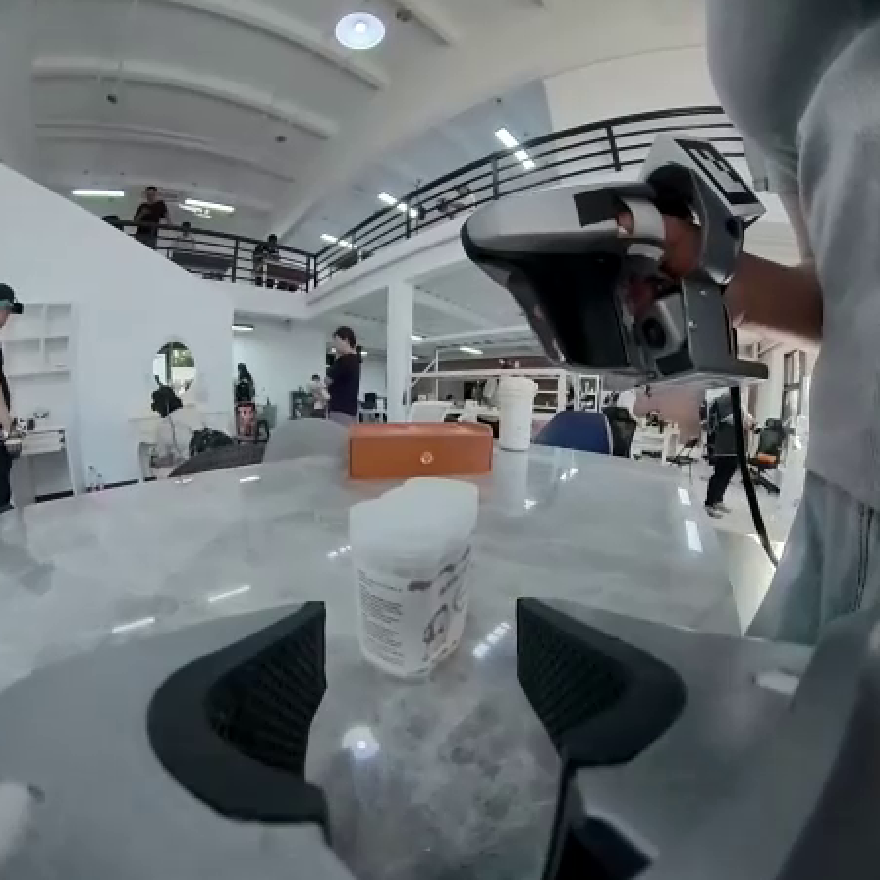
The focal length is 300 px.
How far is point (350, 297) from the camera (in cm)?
411.8
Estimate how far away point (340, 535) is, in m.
0.28
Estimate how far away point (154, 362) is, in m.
2.38
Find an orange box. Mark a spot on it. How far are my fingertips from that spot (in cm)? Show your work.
Where the fingertips would meet: pixel (440, 594), depth: about 11.0 cm
Orange box: pixel (403, 448), depth: about 46.5 cm
Forward = object depth - fingertip depth = 46.5 - 11.0 = 35.5 cm
Right of the fingertips: about -3.4 cm
Down from the fingertips: about -6.8 cm
Total distance = sqrt(forward^2 + right^2 + down^2) = sqrt(35.5^2 + (-3.4)^2 + (-6.8)^2) = 36.3 cm
